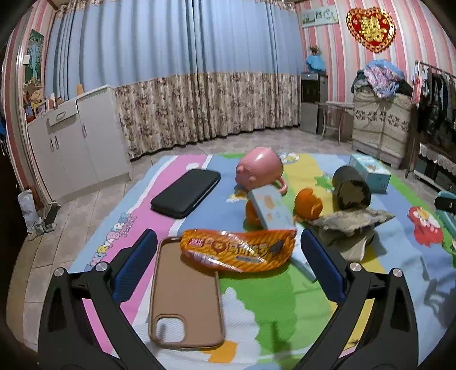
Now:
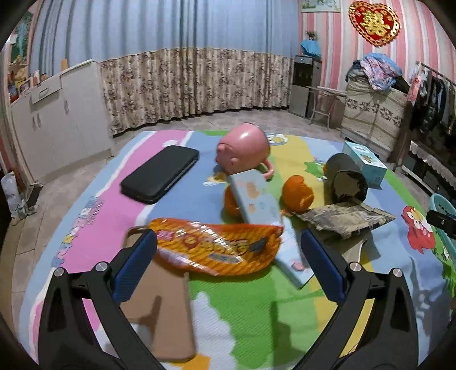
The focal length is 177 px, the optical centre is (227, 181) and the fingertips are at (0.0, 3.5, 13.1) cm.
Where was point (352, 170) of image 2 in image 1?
[354, 179]
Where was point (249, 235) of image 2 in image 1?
[268, 239]
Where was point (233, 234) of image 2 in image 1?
[255, 240]
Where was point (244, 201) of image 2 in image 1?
[263, 211]
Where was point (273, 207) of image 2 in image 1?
[288, 216]
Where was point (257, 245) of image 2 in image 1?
[275, 246]
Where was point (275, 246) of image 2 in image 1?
[290, 246]
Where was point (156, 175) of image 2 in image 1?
[183, 194]
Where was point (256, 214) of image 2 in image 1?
[273, 222]
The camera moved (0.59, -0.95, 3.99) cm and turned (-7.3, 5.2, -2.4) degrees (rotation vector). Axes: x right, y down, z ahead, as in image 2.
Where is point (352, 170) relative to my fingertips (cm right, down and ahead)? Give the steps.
Match in image 1: (354, 179)
Lens distortion: too large to triangulate
Estimated depth ≈ 20.5 cm
Right of the camera ≈ 17.6 cm
Down from the camera ≈ -1.5 cm
From the fingertips = (right, down, depth) - fingertips = (17.6, -1.5, 20.5) - (0.0, 3.5, 13.1) = (17.6, -5.0, 7.4) cm
Between the fingers? no
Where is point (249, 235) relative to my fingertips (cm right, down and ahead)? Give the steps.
Match in image 1: (268, 239)
Lens distortion: too large to triangulate
Estimated depth ≈ 17.2 cm
Right of the camera ≈ 2.1 cm
Down from the camera ≈ 5.5 cm
From the fingertips = (right, down, depth) - fingertips = (2.1, 5.5, 17.2) - (0.0, 3.5, 13.1) = (2.1, 2.0, 4.1) cm
Between the fingers? no
